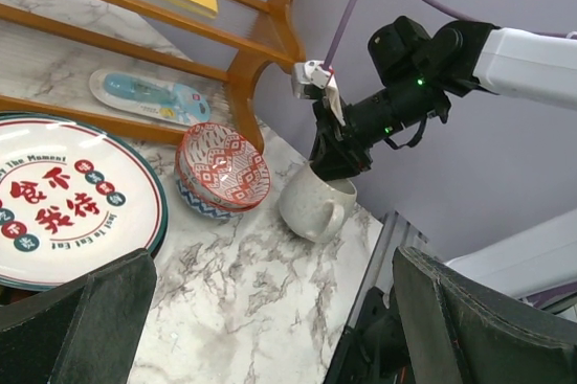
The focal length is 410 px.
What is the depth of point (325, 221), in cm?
53.0
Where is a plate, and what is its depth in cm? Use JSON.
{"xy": [57, 199], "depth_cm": 38.8}
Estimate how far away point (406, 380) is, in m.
0.526
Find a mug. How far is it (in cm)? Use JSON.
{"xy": [315, 207], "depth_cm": 52.4}
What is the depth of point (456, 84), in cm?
43.7
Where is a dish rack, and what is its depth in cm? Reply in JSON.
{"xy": [271, 35], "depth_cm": 58.7}
